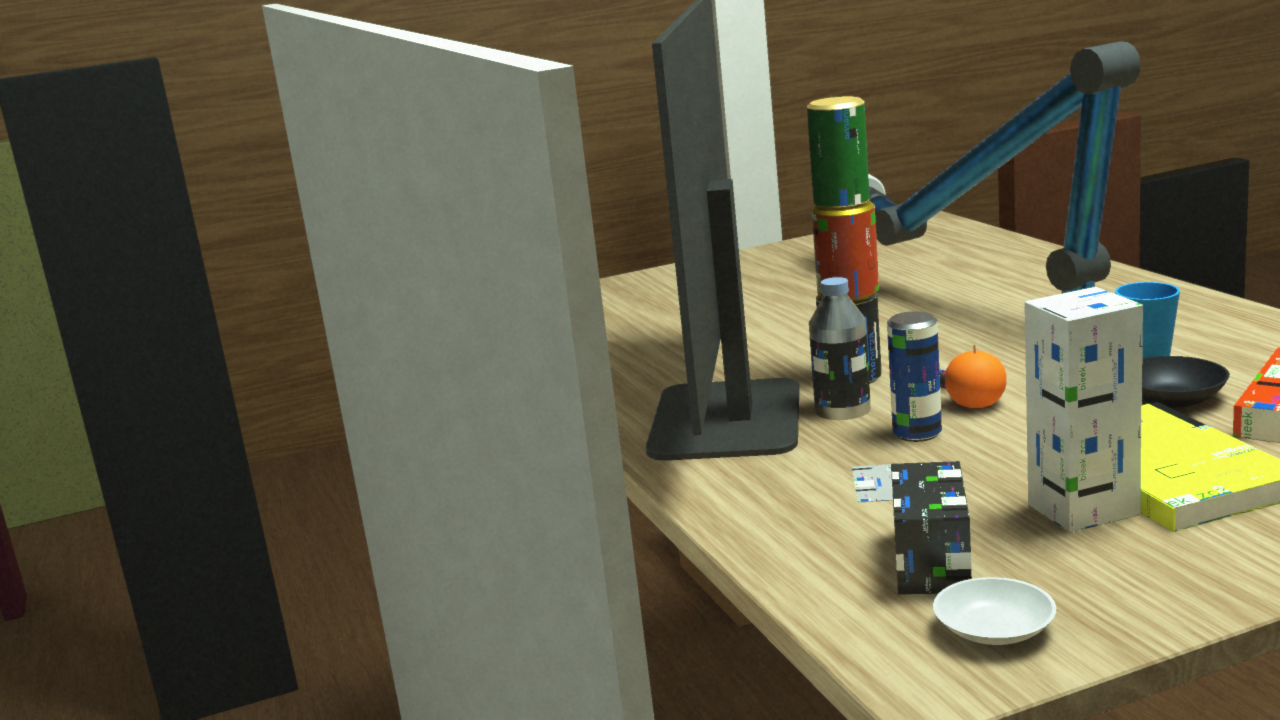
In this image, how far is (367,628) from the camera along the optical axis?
10.116ft

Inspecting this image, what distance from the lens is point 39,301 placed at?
3.74 meters

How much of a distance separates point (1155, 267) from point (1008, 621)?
242.3cm

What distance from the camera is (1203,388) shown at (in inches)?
58.20

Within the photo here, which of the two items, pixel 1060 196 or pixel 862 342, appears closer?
pixel 862 342

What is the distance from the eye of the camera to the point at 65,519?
3896 millimetres

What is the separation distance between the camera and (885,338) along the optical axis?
177.8 cm

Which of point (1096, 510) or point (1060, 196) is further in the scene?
point (1060, 196)

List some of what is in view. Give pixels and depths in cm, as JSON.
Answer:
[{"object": "can", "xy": [914, 376], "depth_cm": 141.5}, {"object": "card", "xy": [873, 483], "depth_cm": 135.4}]

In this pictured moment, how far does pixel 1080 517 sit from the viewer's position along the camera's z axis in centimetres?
120.9

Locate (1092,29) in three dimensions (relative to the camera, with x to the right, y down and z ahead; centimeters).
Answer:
(156.1, -114.0, 459.6)

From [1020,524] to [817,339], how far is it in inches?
14.01

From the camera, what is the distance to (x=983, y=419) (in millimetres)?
1482

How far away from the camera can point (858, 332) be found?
1.50 meters

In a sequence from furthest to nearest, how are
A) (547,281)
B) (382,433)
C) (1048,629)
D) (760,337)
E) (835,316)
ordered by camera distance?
(760,337)
(382,433)
(835,316)
(1048,629)
(547,281)

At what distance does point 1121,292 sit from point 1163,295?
0.05 meters

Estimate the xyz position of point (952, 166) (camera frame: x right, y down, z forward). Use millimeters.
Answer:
(418, -259, 1781)

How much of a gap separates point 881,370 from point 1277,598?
0.64 m
